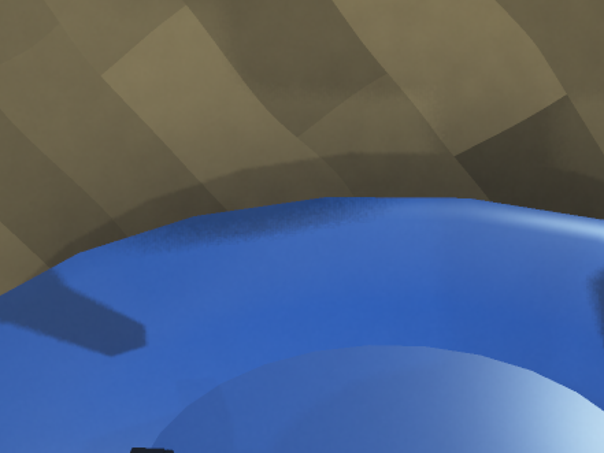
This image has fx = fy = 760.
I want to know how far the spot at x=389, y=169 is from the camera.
Maybe 10.9 centimetres.

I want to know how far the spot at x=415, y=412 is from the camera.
Maybe 12.8 centimetres.

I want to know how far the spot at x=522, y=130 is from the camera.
Maybe 10.3 centimetres.

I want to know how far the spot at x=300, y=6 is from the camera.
Maybe 9.7 centimetres.

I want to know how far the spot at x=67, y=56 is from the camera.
Maybe 10.5 centimetres.

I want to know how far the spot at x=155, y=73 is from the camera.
Maybe 10.5 centimetres.

